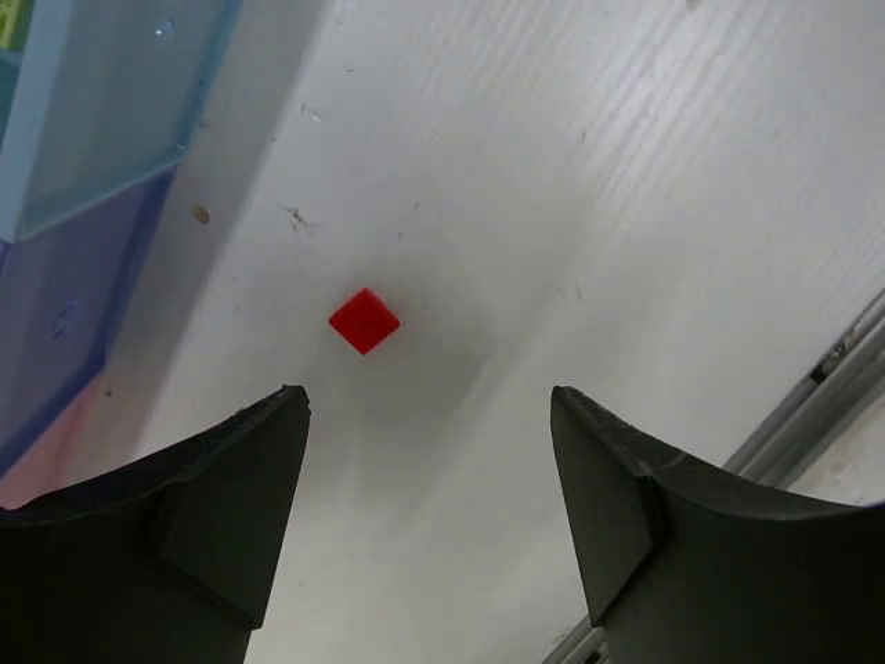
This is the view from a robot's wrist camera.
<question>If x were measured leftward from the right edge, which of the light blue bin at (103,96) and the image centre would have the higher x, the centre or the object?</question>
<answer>the object</answer>
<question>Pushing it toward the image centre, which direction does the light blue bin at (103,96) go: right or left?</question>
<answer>right</answer>
